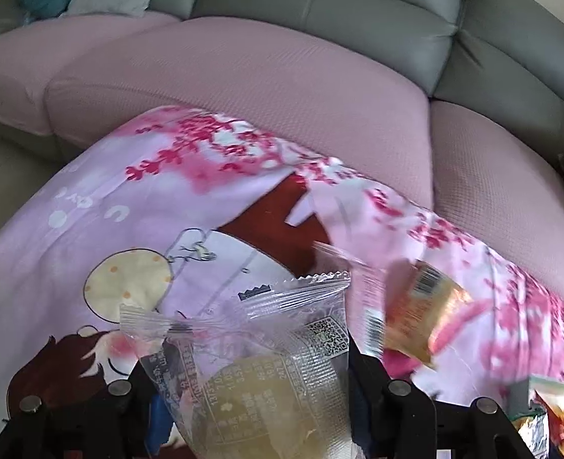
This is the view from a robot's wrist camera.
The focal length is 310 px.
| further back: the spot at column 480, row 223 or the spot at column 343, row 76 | The spot at column 343, row 76 |
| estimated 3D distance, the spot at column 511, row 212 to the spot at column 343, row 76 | 0.40 m |
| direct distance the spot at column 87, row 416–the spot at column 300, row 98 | 0.48 m |
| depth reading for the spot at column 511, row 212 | 0.41 m |
